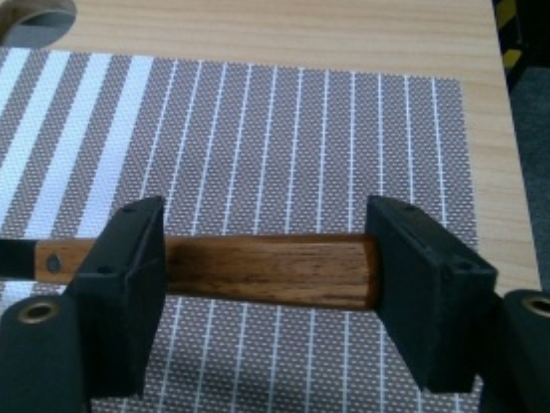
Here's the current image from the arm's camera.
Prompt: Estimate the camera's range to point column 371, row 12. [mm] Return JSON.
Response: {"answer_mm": 239}

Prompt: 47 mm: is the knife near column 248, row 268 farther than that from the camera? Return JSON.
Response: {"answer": true}

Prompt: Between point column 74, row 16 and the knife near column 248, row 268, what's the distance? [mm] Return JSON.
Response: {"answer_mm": 224}

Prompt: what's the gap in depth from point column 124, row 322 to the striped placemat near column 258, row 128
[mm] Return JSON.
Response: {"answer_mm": 133}

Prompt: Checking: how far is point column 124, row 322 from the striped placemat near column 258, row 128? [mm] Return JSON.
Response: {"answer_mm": 145}

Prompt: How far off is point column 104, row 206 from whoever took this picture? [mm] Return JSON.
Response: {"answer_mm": 181}

